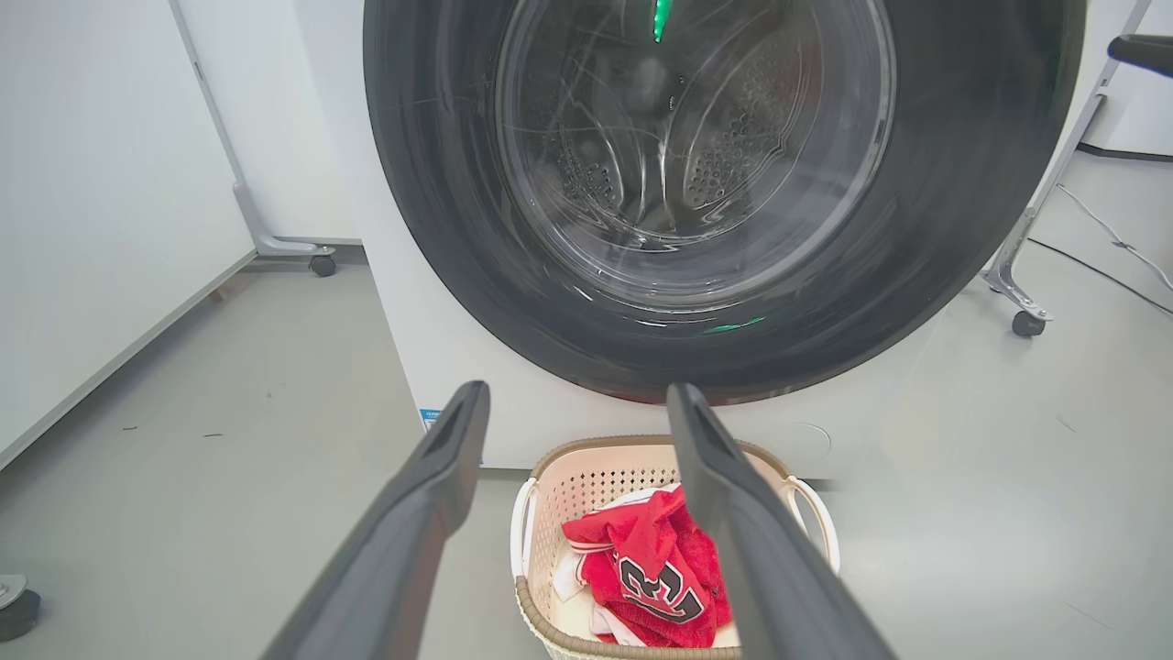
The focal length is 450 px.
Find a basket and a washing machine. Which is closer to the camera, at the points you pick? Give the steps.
Basket: pixel (592, 470), depth ≈ 51.4 cm
Washing machine: pixel (690, 191), depth ≈ 41.5 cm
Depths: 41.5 < 51.4
Closer: washing machine
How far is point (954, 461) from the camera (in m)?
0.665
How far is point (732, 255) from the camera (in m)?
0.431
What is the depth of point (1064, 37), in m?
0.230
